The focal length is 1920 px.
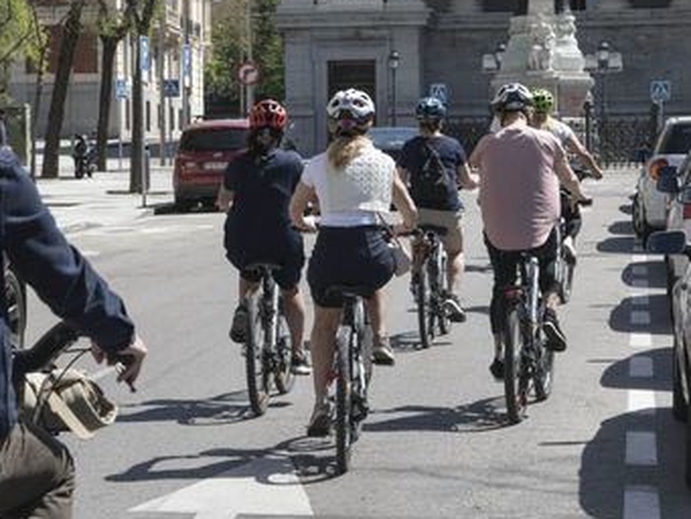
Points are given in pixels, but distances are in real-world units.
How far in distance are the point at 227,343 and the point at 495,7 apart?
64507 millimetres

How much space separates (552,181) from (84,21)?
42.9 m

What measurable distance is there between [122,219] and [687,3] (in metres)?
41.9

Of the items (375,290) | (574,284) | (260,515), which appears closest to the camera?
(260,515)

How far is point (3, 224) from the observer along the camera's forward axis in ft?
12.9

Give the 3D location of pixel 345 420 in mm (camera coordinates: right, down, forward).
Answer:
(0, 765, 9146)

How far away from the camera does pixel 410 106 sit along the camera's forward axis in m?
71.7

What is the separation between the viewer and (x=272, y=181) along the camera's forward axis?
11.1 meters

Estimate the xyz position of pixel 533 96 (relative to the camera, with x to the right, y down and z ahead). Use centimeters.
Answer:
(140, -121, 1430)

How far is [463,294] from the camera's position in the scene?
18.8m

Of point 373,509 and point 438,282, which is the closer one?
point 373,509

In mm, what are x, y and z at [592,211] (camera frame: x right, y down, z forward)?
(4571, -881, 35568)

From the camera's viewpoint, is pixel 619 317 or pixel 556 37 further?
pixel 556 37

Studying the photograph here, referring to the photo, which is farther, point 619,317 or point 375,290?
point 619,317

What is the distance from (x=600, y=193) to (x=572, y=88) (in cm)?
982

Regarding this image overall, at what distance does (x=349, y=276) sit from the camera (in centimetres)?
961

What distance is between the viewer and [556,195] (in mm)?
11171

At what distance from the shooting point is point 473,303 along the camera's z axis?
18028 mm

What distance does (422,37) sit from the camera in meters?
72.8

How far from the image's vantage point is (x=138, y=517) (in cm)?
823

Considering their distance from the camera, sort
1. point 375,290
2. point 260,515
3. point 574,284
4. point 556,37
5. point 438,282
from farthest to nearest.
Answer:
point 556,37 > point 574,284 > point 438,282 > point 375,290 > point 260,515

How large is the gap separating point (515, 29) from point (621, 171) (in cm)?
696

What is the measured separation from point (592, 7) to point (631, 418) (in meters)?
65.6
